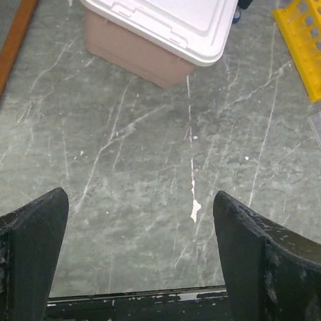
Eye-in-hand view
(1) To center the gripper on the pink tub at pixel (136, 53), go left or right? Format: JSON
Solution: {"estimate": "left"}
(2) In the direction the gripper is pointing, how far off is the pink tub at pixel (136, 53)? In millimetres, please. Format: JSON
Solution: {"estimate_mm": 329}
